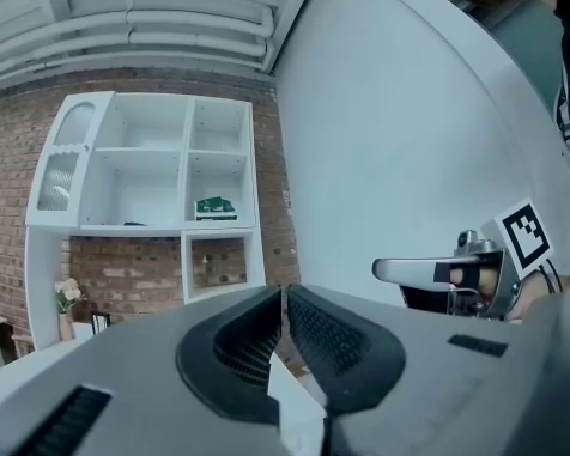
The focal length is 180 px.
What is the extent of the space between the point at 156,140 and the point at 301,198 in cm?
89.4

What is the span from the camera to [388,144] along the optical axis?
1.612 feet

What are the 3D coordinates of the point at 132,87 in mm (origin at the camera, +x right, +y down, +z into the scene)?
(-1100, -937, 807)

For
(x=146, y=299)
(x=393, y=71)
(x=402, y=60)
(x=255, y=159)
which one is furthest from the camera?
(x=255, y=159)

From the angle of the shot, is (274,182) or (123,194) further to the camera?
(274,182)

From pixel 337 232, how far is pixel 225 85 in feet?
4.423

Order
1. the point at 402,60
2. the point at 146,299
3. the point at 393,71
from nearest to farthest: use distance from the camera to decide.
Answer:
1. the point at 402,60
2. the point at 393,71
3. the point at 146,299

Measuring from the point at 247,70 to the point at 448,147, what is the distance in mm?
1648

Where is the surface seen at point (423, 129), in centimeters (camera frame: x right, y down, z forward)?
(38.4, -25.7, 37.5)

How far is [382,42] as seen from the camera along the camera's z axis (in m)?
0.388

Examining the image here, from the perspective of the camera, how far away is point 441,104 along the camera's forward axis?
30.8 centimetres

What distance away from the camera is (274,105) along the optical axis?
1.241 m

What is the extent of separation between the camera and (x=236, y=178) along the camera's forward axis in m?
0.955

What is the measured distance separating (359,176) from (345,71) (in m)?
0.492

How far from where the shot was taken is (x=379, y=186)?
1.818 feet

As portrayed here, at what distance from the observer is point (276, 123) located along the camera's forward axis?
1213mm

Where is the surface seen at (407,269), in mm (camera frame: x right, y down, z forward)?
(117, 44, 155)

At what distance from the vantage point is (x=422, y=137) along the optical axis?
384 mm

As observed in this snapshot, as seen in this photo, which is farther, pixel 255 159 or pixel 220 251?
pixel 255 159

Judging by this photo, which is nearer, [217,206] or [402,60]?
[402,60]

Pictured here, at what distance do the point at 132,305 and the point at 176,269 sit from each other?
0.298 metres

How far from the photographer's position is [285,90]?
1.123 metres

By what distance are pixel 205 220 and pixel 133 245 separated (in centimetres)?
49.5
